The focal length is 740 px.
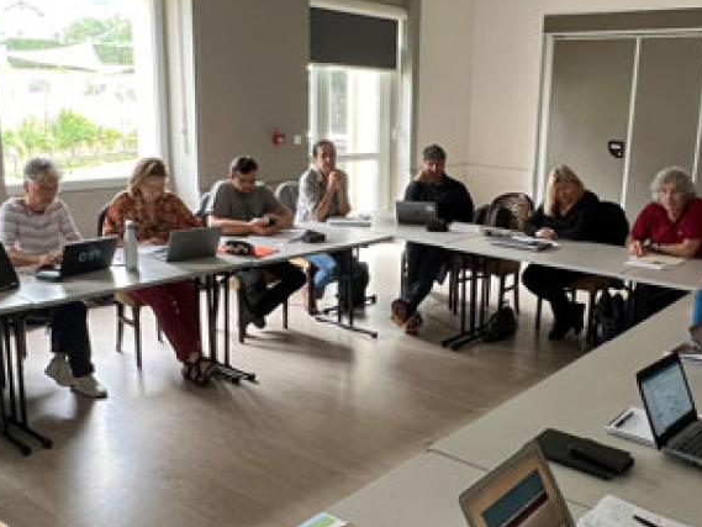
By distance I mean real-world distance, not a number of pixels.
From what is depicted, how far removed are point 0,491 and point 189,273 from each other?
1.32m

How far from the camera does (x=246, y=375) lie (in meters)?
4.49

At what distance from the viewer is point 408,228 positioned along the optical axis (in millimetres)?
5303

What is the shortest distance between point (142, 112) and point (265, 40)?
4.06 ft

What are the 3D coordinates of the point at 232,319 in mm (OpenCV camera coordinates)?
(-892, 444, 5912)

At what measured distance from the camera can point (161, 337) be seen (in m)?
5.22

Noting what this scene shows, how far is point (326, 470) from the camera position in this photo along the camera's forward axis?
11.1 ft

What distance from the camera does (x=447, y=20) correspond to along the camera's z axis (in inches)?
333

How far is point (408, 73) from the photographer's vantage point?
8.22 meters

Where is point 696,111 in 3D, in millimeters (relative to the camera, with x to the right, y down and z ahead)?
(3599, -1561, 7372)

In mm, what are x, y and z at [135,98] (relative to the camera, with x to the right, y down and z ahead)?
(-1745, -1361, 6357)

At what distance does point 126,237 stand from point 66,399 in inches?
38.8

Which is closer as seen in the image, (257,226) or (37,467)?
(37,467)

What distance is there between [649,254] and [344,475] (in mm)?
2536

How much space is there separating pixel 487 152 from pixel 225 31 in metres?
3.80

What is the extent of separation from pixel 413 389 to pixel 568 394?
1937 mm

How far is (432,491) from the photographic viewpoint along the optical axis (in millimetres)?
1823

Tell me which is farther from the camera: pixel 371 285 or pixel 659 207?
pixel 371 285

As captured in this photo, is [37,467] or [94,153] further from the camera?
[94,153]

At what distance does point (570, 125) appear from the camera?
8.26m

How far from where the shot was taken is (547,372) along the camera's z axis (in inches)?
180

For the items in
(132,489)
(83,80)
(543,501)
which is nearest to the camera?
(543,501)

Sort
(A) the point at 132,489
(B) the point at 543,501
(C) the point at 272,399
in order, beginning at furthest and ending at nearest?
1. (C) the point at 272,399
2. (A) the point at 132,489
3. (B) the point at 543,501
